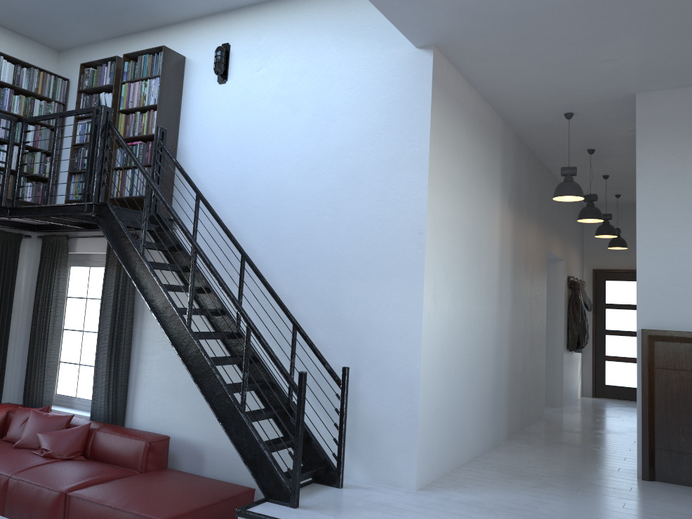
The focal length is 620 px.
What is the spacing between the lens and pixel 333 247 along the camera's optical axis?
5.00 metres

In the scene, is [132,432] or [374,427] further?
[132,432]

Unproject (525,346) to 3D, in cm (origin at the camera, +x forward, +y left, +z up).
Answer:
(726, -208, -101)

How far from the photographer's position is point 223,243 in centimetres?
556

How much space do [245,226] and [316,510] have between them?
2.49 m

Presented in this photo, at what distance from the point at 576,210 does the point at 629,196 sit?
85 centimetres

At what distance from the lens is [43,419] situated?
226 inches

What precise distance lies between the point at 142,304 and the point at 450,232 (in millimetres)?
3022

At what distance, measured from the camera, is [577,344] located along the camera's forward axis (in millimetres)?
9516

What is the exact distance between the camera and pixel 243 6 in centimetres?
572

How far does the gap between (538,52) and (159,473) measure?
449 centimetres

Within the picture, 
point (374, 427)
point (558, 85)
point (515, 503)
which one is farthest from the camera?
point (558, 85)

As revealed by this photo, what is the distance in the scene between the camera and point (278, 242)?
5.27 meters

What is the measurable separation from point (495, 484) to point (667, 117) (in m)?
3.42

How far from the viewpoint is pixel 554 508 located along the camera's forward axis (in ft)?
13.9

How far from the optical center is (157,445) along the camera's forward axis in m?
5.34

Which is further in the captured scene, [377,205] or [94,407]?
[94,407]

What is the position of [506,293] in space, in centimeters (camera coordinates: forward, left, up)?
(655, -169, -36)

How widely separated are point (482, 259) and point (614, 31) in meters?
2.28

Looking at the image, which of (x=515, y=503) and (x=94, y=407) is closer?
(x=515, y=503)

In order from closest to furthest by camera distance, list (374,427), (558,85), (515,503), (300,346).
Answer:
(515,503)
(374,427)
(300,346)
(558,85)

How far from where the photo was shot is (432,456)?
4747 mm

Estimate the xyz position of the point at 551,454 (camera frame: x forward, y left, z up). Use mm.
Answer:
(5949, -1938, -1835)
